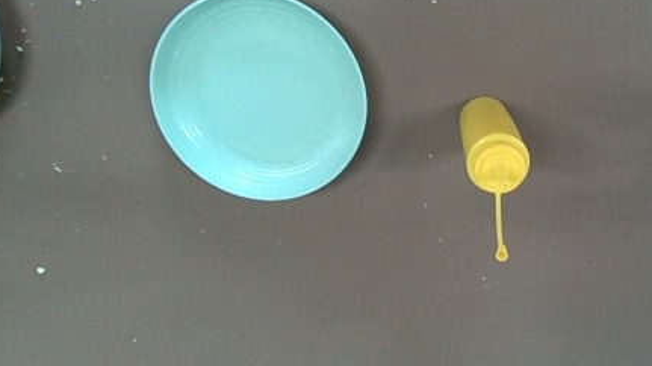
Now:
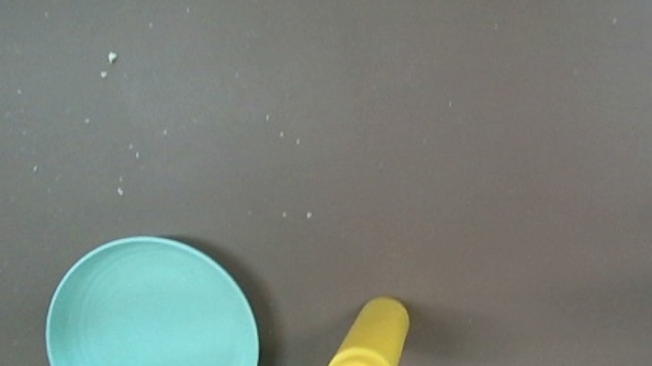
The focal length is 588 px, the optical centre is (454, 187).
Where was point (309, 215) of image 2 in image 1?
[433, 1]
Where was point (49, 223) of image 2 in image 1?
out of view
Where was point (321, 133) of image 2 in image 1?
out of view
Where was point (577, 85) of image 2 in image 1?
out of view
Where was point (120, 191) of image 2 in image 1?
out of view
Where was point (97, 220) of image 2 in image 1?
out of view
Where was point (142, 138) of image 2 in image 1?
out of view
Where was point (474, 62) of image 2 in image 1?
out of view
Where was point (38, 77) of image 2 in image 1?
out of view
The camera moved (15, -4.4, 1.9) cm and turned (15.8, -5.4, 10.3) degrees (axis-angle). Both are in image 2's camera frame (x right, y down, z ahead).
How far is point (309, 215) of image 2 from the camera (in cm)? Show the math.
Match in image 1: (433, 1)
Lens distortion: small
Without the rotation = (433, 1) rotated by (-15.8, 5.4, -10.3) degrees = (471, 170)
Disparity in x = 471 - 309 = 162 px
Pixels from centre = 471 - 454 = 17 px
Depth = (focal length × move right - pixels from centre × move ahead) / disparity = (588 × 15 - 17 × 1.9) / 162 = (8820 - 32.3) / 162 = 8787.7 / 162 = 54.2 cm
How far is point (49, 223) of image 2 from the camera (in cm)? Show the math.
Match in image 1: out of view, so can't triangulate
Estimated depth ≈ 55.0 cm
